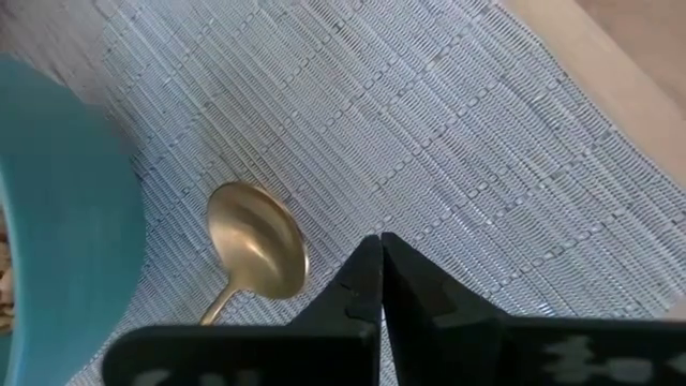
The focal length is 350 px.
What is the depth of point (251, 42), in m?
0.144
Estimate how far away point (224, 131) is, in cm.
15.1
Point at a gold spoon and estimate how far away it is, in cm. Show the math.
Location: (255, 235)
Opposite edges: (217, 253), (308, 258)
Size in pixels = √((308 - 217)² + (258 - 253)²) = 91 px
Real size ≈ 3.8 cm
Depth = focal length × real size / size in pixels = 350 × 3.8 / 91 = 14.6 cm
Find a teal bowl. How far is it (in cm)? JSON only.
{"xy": [70, 192], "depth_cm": 10.7}
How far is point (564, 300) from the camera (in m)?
0.121
